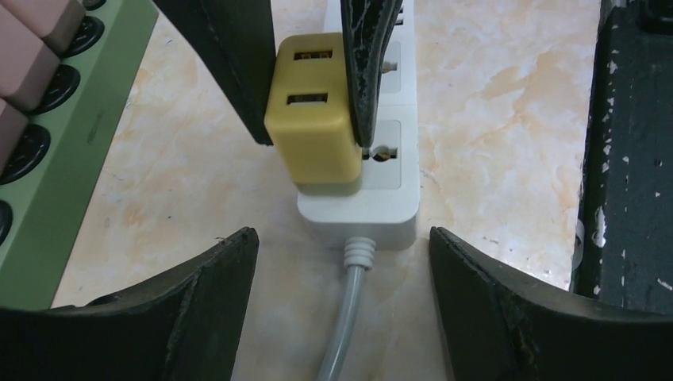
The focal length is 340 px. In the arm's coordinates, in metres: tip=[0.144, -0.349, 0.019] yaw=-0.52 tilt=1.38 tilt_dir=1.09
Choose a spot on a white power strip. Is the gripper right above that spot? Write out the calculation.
White power strip: pixel (372, 213)
Going straight down, the gripper lands at: (342, 234)
Gap right in the picture ≈ 0.015 m
Gap up in the picture ≈ -0.002 m
Picture right, in the arm's axes = (cos(yaw), sin(yaw)) = (cos(-0.52), sin(-0.52)) = (0.868, -0.497)
Picture up, in the arm's axes = (-sin(yaw), cos(yaw)) = (0.497, 0.868)
Move = gap right × picture right + gap up × picture up = 0.015 × (0.868, -0.497) + (-0.002) × (0.497, 0.868) = (0.012, -0.009) m
New position = tip + move = (0.144, -0.349) + (0.012, -0.009) = (0.156, -0.358) m
Length of the move = √(0.012² + (-0.009)²) = 0.015 m
Lined up (within 0.02 m)? 0.015 < 0.02, so yes
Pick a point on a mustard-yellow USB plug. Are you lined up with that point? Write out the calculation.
Mustard-yellow USB plug: pixel (307, 118)
Going straight down, the gripper lands at: (342, 234)
Gap right in the picture ≈ 0.001 m
Gap up in the picture ≈ 0.008 m
Picture right, in the arm's axes = (cos(yaw), sin(yaw)) = (cos(-0.52), sin(-0.52)) = (0.868, -0.497)
Picture up, in the arm's axes = (-sin(yaw), cos(yaw)) = (0.497, 0.868)
Move = gap right × picture right + gap up × picture up = 0.001 × (0.868, -0.497) + 0.008 × (0.497, 0.868) = (0.005, 0.006) m
New position = tip + move = (0.144, -0.349) + (0.005, 0.006) = (0.149, -0.343) m
Length of the move = √(0.005² + 0.006²) = 0.008 m
Lined up (within 0.02 m)? 0.008 < 0.02, so yes
